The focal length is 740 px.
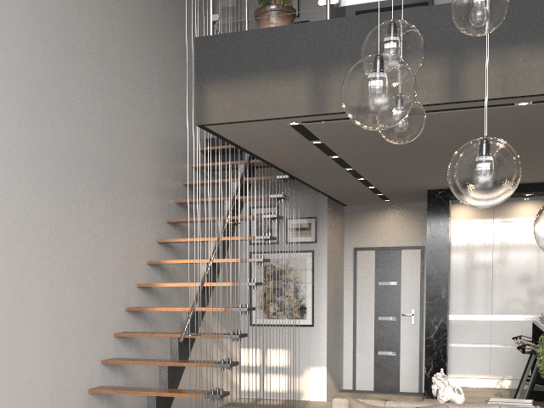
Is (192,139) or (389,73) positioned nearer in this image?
(389,73)

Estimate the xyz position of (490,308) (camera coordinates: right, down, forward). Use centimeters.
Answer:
(266, 128, 924)

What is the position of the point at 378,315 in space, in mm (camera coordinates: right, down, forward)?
(1522, 1577, 10628)

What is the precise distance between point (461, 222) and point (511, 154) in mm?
7037

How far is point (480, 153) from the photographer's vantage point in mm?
2589

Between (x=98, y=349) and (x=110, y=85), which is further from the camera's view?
(x=110, y=85)

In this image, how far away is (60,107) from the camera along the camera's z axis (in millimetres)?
5887

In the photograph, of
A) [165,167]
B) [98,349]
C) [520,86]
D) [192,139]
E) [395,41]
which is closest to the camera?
[395,41]

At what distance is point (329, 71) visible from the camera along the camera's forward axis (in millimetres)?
5169

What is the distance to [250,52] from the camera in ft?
17.5

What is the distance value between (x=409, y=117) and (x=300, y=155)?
147 inches

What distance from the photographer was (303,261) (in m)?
9.78

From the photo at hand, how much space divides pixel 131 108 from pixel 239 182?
52.6 inches

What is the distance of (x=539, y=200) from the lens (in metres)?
9.25

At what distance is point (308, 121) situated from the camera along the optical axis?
5411 millimetres

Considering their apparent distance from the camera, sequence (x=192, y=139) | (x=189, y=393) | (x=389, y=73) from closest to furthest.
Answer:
(x=389, y=73) < (x=189, y=393) < (x=192, y=139)

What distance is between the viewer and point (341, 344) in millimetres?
10601

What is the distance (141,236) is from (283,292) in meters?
3.15

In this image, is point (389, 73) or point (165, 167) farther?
point (165, 167)

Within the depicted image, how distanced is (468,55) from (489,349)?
5.23 m

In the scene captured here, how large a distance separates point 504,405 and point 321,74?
2.42 metres

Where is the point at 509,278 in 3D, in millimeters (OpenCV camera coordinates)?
(2857, 918, 9227)

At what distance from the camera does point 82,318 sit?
19.6 ft
